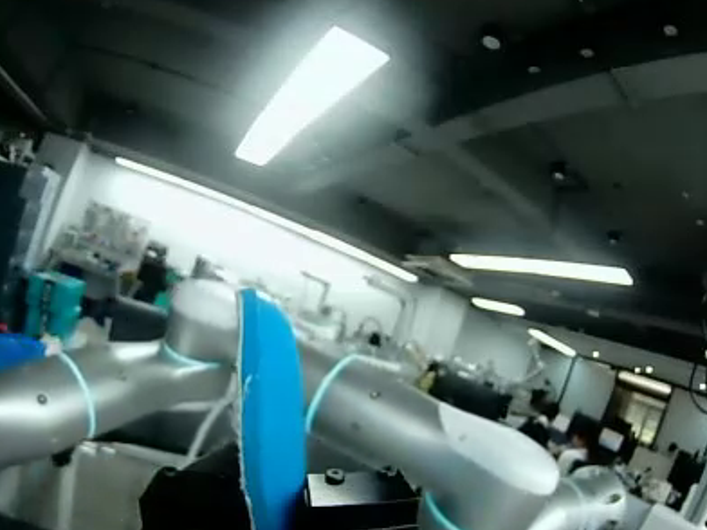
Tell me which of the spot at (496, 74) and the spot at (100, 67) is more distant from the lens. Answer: spot at (100, 67)
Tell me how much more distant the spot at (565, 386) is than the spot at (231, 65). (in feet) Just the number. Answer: 11.2
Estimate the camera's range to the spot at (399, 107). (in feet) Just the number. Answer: 10.6
